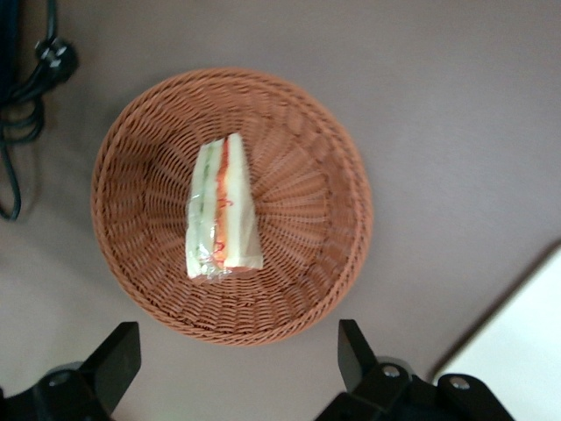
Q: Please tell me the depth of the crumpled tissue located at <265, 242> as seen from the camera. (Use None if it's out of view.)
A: None
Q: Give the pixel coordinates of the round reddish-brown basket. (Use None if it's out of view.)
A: <333, 175>
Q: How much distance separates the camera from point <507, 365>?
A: 41.3 cm
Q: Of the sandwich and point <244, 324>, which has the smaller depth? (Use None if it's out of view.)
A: the sandwich
